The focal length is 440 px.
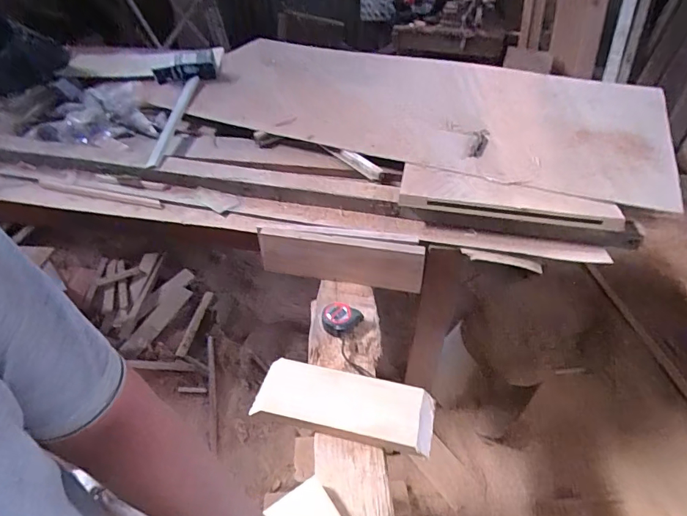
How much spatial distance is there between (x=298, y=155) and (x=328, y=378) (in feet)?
2.400

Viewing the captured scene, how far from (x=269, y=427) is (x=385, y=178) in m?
0.939

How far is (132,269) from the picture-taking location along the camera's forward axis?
212.4 cm

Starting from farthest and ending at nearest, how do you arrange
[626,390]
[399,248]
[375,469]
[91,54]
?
[91,54] > [626,390] > [399,248] > [375,469]

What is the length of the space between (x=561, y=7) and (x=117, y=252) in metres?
2.647

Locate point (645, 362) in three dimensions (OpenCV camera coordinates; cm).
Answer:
(116.5, 40.2, 169.2)

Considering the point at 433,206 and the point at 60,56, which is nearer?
the point at 433,206

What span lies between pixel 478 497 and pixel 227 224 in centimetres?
109.9

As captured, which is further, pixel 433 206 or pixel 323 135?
pixel 323 135

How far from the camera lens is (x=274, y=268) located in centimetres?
103.6

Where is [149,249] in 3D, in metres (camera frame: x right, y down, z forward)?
(-0.959, -0.041, 2.166)

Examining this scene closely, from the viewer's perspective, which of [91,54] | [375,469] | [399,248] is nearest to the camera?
[375,469]

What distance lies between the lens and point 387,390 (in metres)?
0.765

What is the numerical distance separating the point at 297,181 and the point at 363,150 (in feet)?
0.709

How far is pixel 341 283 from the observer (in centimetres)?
100.3

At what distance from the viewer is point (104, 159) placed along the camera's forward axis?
126.0cm

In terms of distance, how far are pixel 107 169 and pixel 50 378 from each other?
1102 mm

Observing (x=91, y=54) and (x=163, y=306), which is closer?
(x=91, y=54)

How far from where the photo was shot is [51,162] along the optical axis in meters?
1.286

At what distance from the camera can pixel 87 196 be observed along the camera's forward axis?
3.970ft

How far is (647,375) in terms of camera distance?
1655 millimetres

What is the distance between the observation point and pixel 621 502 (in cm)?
129.3

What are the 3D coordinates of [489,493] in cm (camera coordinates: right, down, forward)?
(44.5, 71.9, 133.7)
